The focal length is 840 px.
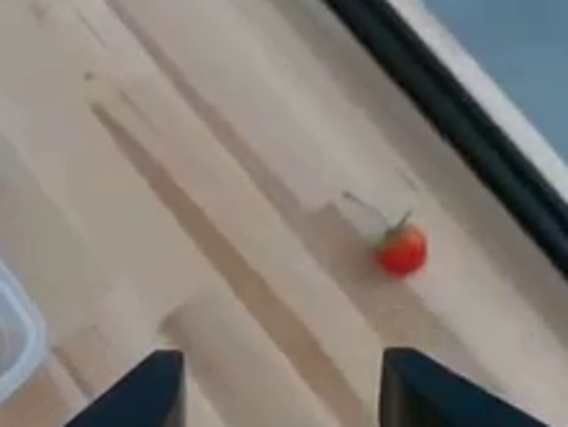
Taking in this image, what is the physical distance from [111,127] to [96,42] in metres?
0.051

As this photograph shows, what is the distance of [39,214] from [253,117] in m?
0.126

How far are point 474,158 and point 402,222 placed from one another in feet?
0.192

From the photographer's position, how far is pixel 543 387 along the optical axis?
1.434 ft

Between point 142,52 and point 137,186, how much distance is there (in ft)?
0.254

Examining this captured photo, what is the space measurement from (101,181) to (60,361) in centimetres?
9.7

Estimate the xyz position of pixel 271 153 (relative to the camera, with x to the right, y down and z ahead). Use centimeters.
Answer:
(-0.8, -3.2, 45.3)

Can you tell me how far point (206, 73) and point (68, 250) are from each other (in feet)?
0.407

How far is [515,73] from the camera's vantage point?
145.0 centimetres

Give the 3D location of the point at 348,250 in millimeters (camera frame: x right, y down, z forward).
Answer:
(33, 20, 443)

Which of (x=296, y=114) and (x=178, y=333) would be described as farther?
(x=296, y=114)

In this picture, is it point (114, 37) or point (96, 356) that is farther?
point (114, 37)

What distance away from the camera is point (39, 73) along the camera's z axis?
44.8 centimetres

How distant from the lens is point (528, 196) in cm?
44.9

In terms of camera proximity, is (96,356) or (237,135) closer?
(96,356)

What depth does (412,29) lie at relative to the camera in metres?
0.461

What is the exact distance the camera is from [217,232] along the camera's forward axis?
0.437m

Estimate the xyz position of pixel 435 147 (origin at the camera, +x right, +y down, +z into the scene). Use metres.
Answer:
(0.082, -0.035, 0.465)

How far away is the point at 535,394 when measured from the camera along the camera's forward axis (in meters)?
0.436

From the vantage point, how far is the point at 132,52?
458 millimetres

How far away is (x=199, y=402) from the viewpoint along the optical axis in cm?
41.2
